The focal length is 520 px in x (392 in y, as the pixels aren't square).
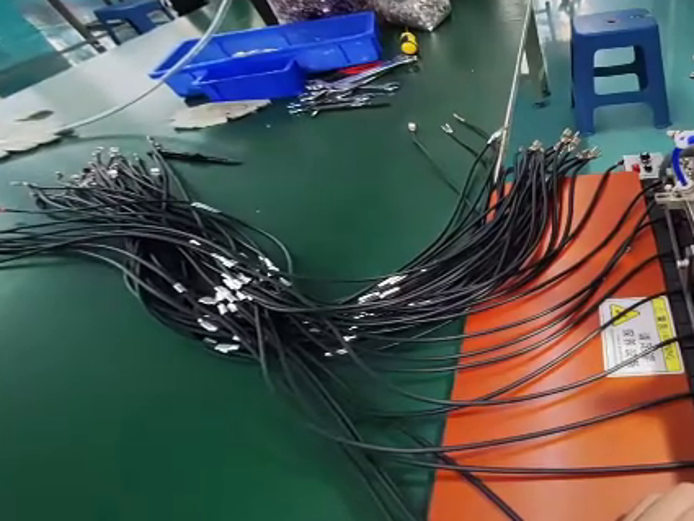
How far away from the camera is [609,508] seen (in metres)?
0.24

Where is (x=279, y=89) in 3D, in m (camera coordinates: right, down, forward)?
(-0.093, -0.366, 0.931)

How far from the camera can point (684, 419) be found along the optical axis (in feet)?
0.83

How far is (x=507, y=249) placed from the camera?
0.42 metres

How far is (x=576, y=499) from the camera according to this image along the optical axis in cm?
24.9

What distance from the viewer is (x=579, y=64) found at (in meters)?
1.77

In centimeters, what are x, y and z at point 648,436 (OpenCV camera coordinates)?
(16.3, 13.5, 25.7)

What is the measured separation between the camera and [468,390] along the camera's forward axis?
0.34 meters

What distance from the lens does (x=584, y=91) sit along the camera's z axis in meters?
1.77

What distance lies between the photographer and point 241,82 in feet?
3.07

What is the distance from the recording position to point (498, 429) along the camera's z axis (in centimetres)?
30.4

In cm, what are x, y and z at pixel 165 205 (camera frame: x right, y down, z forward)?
(-18.0, -8.3, 69.8)
